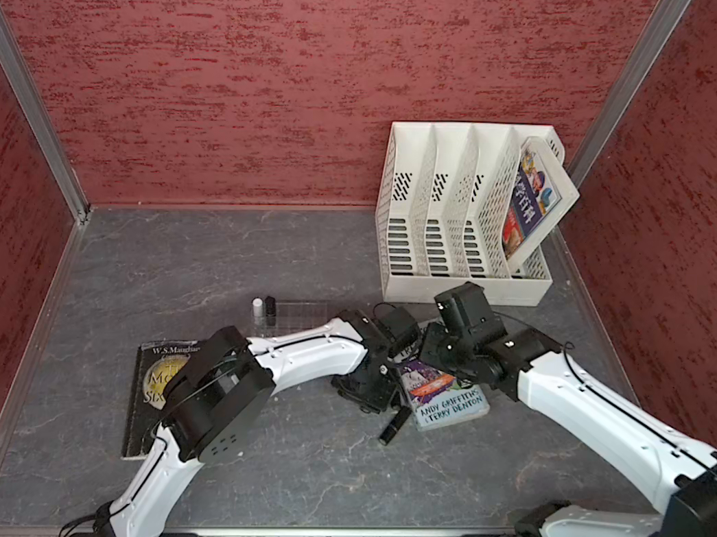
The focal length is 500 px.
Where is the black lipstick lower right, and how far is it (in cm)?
(386, 435), 86.7 cm
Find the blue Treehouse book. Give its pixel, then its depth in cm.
(438, 398), 90.1 cm
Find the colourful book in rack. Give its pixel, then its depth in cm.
(537, 193), 97.0 cm
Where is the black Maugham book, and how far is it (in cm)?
(152, 362), 94.8 cm
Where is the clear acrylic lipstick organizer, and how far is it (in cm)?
(290, 319), 101.2 cm
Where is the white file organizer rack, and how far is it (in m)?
(441, 198), 1.177 m
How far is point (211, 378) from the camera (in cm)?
57.8
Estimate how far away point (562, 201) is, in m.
0.926
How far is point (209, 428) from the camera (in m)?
0.531
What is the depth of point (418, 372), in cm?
93.6
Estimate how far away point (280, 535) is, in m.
0.791
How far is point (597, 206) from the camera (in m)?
1.120
